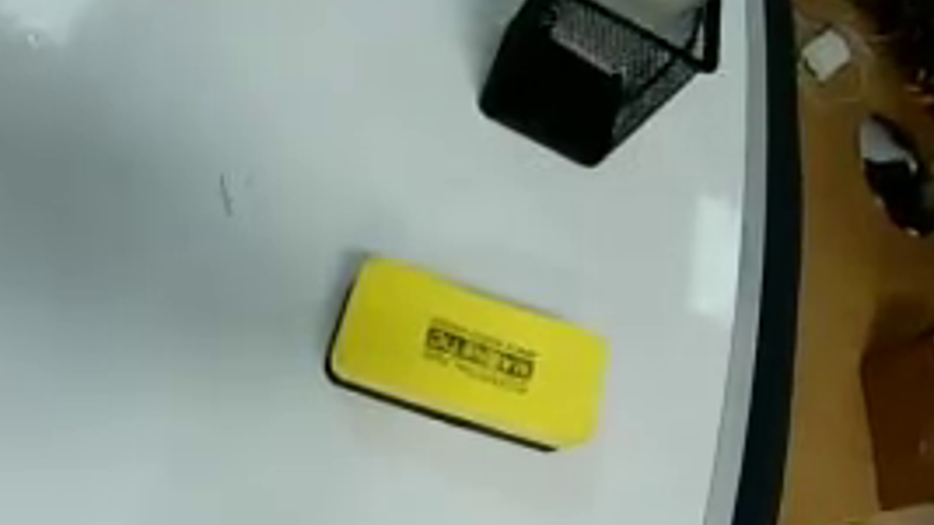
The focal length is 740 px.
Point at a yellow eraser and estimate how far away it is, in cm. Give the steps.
Location: (432, 344)
Edges: (452, 421), (492, 298)
Apparent span = sqrt((492 - 452)^2 + (421 - 298)^2) = 129 px
Actual span ≈ 5.1 cm
Depth = focal length * actual span / apparent span = 740 * 5.1 / 129 = 29.3 cm
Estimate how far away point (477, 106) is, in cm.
36.7
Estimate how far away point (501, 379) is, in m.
0.28
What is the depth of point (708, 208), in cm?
38.7
